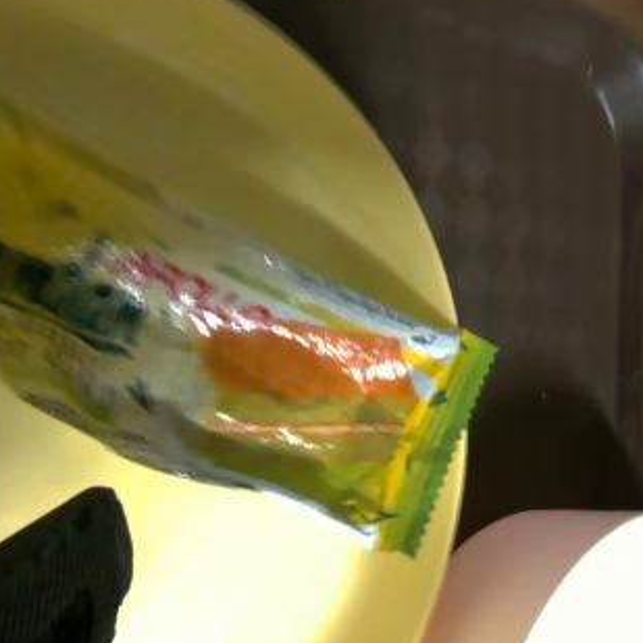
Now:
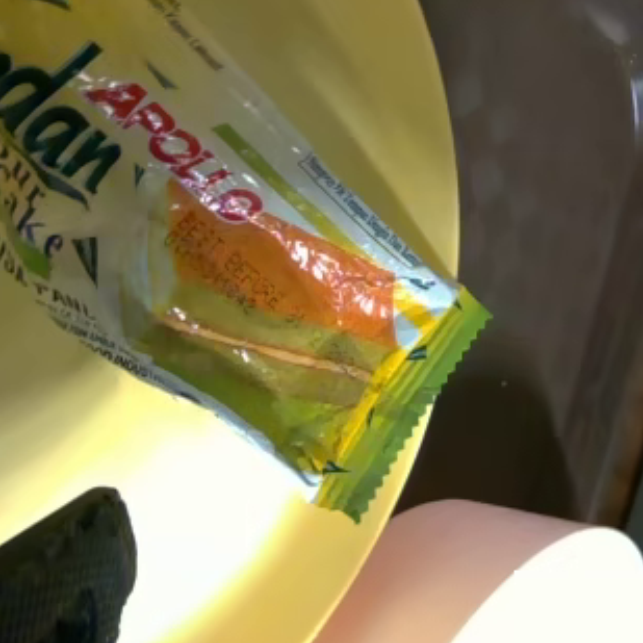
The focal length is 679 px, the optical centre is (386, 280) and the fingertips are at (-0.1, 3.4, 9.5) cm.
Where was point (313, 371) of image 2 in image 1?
[350, 436]
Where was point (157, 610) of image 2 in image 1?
out of view
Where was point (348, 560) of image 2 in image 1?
[421, 591]
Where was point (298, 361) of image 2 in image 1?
[335, 431]
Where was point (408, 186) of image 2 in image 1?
[392, 254]
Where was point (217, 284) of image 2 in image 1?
[251, 386]
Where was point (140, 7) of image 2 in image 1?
[129, 199]
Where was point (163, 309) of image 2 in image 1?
[211, 419]
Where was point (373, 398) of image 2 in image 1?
[407, 447]
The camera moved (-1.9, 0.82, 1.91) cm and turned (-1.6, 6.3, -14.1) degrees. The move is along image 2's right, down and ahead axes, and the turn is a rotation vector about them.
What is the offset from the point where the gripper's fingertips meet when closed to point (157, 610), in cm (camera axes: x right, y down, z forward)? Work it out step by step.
Same point in image 1: out of view, so can't triangulate
Depth ≈ 12.9 cm
Right of the camera = (x − centre x) × depth / focal length = (157 − 386) × 12.9 / 679 = -4.4 cm
Down from the camera = (y − centre y) × depth / focal length = (610 − 280) × 12.9 / 679 = 6.3 cm
Offset = (right, down, depth) − fingertips = (-4.4, 6.3, 12.9) − (-0.1, 3.4, 9.5) = (-4.3, 2.9, 3.4) cm
Between the fingers? no
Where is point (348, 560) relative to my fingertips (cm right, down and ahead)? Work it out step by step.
Same point in image 1: (421, 591)
Lens distortion: small
Without the rotation = (421, 591) rotated by (1.6, -6.3, 14.1) degrees = (273, 560)
Parallax in x = 273 − 348 = -75 px
Pixels from centre = 273 − 386 = -113 px
Depth = (focal length × move right − pixels from centre × move ahead) / parallax = (679 × (-1.9) − (-113) × 1.91) / (-75) = (-1290.1 − (-215.83)) / (-75) = -1074.27 / (-75) = 14.3 cm
Right of the camera = (x − centre x) × depth / focal length = (348 − 386) × 14.3 / 679 = -0.8 cm
Down from the camera = (y − centre y) × depth / focal length = (560 − 280) × 14.3 / 679 = 5.9 cm
Offset = (right, down, depth) − fingertips = (-0.8, 5.9, 14.3) − (-0.1, 3.4, 9.5) = (-0.7, 2.5, 4.8) cm
Between the fingers? no
